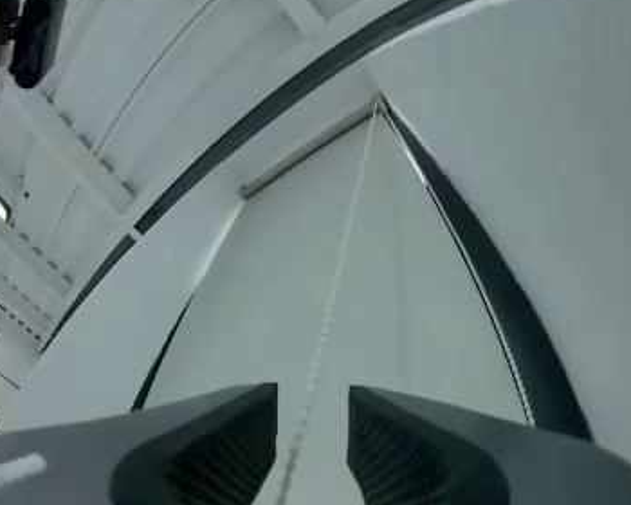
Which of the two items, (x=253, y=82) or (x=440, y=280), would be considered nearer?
(x=440, y=280)

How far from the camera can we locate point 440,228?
35.0 cm

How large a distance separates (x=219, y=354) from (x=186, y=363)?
0.376 feet

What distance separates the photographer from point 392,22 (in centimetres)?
88.6

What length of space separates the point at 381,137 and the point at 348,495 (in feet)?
2.609

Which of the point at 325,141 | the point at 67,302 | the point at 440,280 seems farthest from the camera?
the point at 67,302

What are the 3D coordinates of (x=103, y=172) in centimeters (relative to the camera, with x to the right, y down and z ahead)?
(-148.3, -56.9, 158.5)

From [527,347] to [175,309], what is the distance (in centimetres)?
81.4

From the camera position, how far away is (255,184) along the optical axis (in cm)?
122.0

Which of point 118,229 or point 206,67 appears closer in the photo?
point 206,67

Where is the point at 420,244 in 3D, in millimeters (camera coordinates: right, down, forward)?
(143, -11, 354)

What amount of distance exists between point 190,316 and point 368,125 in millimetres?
861

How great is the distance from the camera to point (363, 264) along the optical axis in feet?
1.307

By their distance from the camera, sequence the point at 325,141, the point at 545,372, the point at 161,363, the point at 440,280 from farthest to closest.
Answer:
the point at 325,141 > the point at 161,363 > the point at 440,280 > the point at 545,372

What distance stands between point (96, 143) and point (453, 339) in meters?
2.227

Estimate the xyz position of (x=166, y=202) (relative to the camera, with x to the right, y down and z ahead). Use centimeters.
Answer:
(-99.6, -33.5, 167.4)

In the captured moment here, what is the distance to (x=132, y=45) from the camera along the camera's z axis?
44.09 inches

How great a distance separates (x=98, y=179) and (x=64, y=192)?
2.087ft

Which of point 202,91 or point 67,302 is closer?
point 202,91

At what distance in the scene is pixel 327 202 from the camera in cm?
64.5

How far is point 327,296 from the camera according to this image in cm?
39.7

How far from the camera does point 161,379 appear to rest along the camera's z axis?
52.5 centimetres

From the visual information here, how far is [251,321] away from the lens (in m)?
0.470
